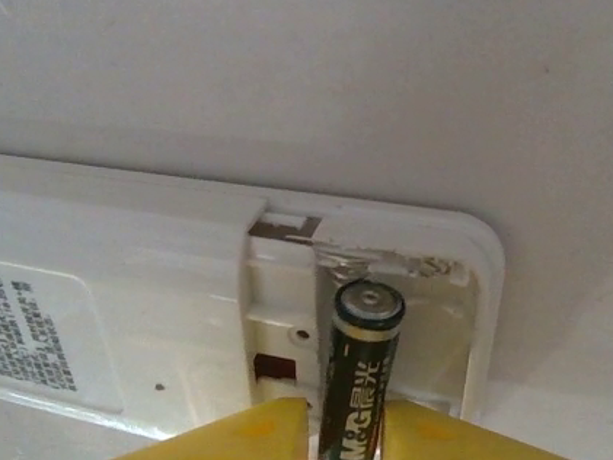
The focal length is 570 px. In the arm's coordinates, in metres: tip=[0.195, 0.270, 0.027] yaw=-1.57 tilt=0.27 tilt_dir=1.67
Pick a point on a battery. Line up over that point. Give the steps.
Battery: pixel (367, 307)
Spot straight below the gripper: (346, 425)
Offset right in the image ≈ 0.003 m
Offset up in the image ≈ 0.026 m
Image right, in the arm's axes = (cos(yaw), sin(yaw)) = (cos(-1.57), sin(-1.57)) = (0.001, -1.000)
Image up, in the arm's axes = (-sin(yaw), cos(yaw)) = (1.000, 0.001)
Move = offset right · image right + offset up · image up = 0.003 · (0.001, -1.000) + 0.026 · (1.000, 0.001) = (0.026, -0.003) m
New position = tip + move = (0.195, 0.270) + (0.026, -0.003) = (0.221, 0.267) m
Distance to move = √(0.026² + (-0.003)²) = 0.026 m
Lined up to begin with (within 0.02 m)? 0.026 ≥ 0.02, so no
